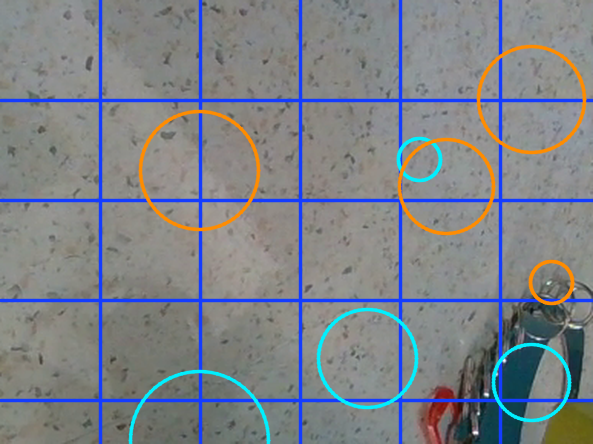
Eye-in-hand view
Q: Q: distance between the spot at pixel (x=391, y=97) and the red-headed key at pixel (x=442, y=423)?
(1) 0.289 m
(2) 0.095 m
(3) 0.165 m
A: (3)
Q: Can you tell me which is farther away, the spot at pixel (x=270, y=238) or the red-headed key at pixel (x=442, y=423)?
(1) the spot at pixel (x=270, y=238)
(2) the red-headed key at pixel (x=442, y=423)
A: (2)
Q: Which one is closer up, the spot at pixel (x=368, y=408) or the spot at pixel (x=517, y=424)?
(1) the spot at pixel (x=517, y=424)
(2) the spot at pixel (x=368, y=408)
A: (2)
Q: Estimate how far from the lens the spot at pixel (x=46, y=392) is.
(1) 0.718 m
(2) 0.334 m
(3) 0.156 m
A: (3)
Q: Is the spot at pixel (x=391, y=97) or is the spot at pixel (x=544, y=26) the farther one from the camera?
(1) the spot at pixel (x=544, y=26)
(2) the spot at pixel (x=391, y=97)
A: (1)
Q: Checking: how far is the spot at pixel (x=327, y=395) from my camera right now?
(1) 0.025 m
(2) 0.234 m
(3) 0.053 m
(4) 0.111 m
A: (2)
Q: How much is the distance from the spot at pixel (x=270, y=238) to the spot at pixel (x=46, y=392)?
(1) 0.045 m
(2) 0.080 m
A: (2)
